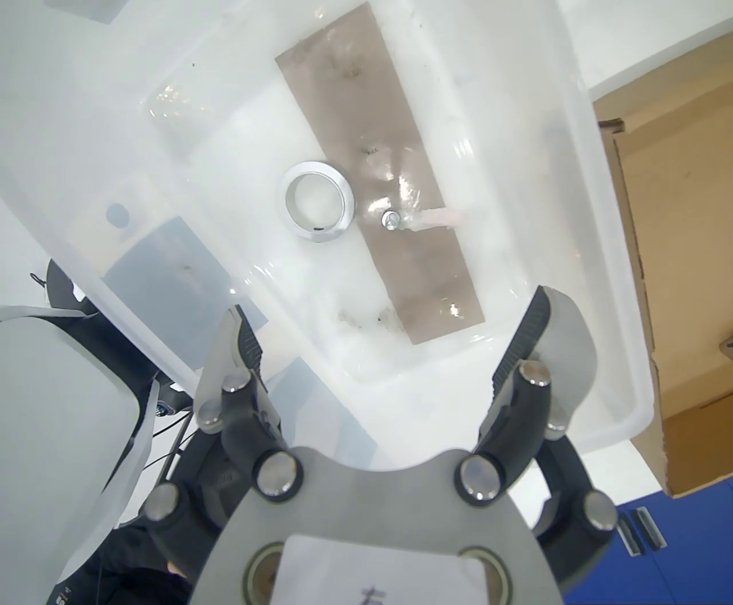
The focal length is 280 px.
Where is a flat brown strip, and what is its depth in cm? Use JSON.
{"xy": [377, 113], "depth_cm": 16.2}
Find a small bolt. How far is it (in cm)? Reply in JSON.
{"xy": [391, 219], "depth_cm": 18.7}
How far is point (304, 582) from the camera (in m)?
0.042
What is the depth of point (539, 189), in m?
0.177
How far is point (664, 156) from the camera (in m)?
0.158
